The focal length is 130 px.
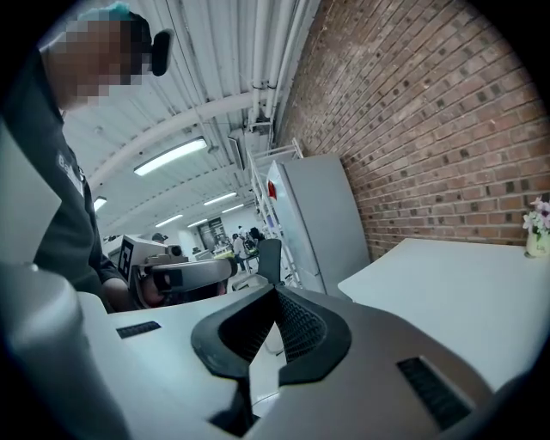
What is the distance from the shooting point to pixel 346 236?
92.3 cm

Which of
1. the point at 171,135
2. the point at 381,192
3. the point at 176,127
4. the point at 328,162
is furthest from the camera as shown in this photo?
the point at 171,135

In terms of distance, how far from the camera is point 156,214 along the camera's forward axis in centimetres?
340.0

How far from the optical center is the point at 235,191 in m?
3.889

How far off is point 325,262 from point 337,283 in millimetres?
218

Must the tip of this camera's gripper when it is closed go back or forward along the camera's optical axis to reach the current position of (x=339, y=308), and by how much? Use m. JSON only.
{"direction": "back", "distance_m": 0.043}

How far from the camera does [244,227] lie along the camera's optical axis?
3926mm

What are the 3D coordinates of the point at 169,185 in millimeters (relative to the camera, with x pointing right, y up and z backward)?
(-2701, 964, -2768)

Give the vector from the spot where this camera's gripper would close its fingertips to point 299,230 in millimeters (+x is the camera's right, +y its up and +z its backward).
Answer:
(176, -3, -754)

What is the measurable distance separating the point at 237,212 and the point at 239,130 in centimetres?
241.1

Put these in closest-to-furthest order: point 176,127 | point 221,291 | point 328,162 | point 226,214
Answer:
point 221,291 → point 328,162 → point 176,127 → point 226,214

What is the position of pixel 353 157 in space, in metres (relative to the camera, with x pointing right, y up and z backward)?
(0.623, 0.509, -0.868)

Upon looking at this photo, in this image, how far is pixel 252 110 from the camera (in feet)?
4.874

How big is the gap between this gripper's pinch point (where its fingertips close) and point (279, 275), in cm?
99.5

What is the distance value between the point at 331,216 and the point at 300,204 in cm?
25.5

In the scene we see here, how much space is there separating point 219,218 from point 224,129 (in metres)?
2.556

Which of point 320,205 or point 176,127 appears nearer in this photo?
point 320,205

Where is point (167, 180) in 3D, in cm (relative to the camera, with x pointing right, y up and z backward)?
(-260.5, 101.2, -256.3)

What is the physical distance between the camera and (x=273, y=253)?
114.8 centimetres

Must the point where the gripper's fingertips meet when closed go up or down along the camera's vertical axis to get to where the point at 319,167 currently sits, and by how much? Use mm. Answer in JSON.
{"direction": "up", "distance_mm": 466}

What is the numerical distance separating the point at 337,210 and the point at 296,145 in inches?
40.69

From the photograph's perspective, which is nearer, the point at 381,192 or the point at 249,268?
the point at 381,192

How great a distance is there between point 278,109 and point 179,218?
4.067 metres

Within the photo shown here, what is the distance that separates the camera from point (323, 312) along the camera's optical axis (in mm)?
62

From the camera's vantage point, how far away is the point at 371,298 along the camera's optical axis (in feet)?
1.275

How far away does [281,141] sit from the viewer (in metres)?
2.054
